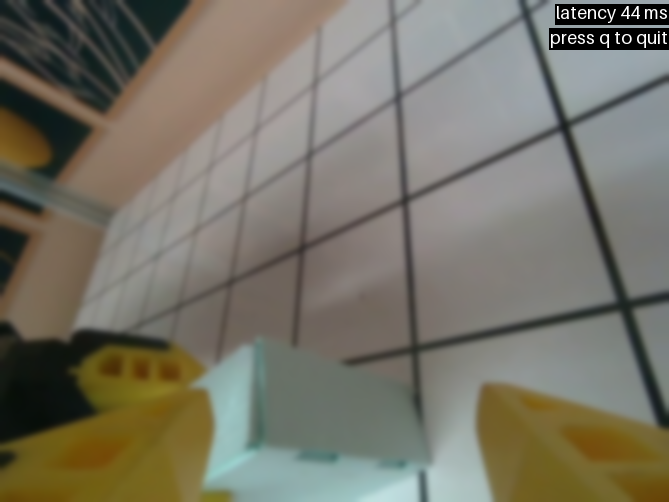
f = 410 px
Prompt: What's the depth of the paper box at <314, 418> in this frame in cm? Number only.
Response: 15.3

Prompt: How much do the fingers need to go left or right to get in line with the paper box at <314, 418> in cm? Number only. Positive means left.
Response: 1.0

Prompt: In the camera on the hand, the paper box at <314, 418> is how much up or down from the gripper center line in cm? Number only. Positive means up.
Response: -5.1

